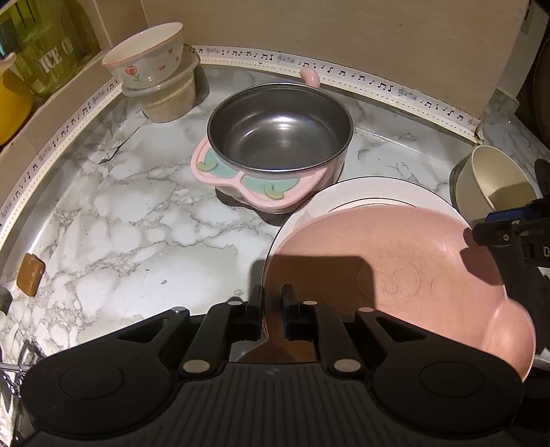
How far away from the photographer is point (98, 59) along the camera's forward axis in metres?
0.243

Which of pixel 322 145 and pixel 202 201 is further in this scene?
pixel 202 201

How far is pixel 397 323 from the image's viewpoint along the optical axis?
0.081 meters

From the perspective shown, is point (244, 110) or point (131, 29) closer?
point (244, 110)

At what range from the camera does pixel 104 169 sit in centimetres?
29.3

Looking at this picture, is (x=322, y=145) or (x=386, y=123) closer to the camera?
(x=322, y=145)

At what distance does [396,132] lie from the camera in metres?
0.273

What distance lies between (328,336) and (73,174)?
382mm

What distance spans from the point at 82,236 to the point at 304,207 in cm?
25.7

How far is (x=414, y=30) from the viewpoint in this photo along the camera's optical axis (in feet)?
0.546

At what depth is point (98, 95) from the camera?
27.4 centimetres

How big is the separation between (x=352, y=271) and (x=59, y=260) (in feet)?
1.056

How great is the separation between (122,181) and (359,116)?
30.2 centimetres

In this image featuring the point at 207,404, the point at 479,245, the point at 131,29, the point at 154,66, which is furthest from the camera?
the point at 131,29

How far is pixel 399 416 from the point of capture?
39mm

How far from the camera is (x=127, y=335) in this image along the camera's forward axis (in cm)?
6.9

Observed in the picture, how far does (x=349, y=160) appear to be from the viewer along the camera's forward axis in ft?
0.892

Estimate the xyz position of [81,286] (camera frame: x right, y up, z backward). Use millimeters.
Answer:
(-207, -62, -220)

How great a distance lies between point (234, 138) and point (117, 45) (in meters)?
0.243

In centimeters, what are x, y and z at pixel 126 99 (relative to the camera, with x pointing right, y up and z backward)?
(-22.5, 19.9, -31.6)

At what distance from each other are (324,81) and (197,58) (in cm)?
19.1

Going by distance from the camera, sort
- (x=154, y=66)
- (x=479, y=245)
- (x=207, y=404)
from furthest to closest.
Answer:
1. (x=154, y=66)
2. (x=479, y=245)
3. (x=207, y=404)

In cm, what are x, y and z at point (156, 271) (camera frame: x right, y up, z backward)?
(-11.0, -4.0, -22.4)
